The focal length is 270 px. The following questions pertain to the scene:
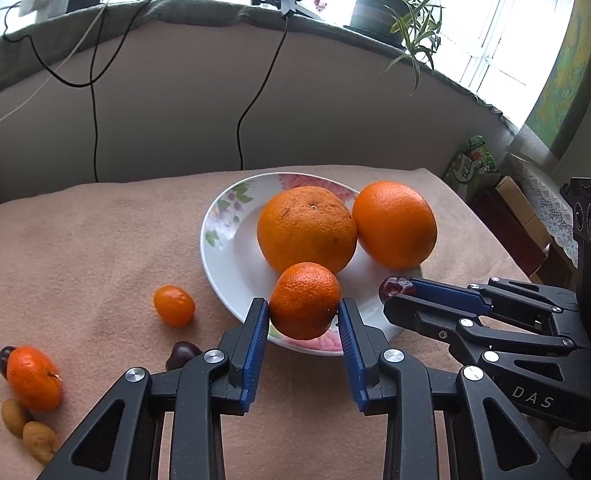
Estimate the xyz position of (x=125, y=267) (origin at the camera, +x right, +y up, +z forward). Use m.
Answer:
(-0.129, -0.021, 0.173)

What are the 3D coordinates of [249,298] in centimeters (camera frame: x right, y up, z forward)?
(-2.9, -3.7, 16.6)

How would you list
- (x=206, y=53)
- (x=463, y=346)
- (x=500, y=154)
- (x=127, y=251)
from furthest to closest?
1. (x=500, y=154)
2. (x=206, y=53)
3. (x=127, y=251)
4. (x=463, y=346)

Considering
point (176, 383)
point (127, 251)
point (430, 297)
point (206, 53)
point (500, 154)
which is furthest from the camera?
point (500, 154)

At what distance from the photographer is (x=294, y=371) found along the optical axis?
15.9cm

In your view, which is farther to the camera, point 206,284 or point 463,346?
point 206,284

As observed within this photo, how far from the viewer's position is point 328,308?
0.116m

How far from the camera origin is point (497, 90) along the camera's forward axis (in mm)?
1324

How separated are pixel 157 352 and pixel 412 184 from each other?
1.312ft

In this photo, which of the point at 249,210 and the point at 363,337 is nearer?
the point at 363,337

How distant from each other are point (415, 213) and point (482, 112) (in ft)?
2.456

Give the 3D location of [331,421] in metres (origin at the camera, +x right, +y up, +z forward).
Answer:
(0.021, -0.111, 0.136)

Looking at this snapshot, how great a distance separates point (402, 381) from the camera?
0.066m

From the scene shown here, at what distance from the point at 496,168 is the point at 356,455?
0.874 metres

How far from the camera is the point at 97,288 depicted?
6.14 inches

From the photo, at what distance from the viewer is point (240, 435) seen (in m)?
0.121

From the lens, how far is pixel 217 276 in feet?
0.530

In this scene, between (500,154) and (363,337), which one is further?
(500,154)

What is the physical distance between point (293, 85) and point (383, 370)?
16.53 inches

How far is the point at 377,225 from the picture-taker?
185 mm

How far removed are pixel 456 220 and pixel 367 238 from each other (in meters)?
0.248

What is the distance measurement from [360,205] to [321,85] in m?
0.303

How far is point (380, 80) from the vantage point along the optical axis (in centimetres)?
43.1
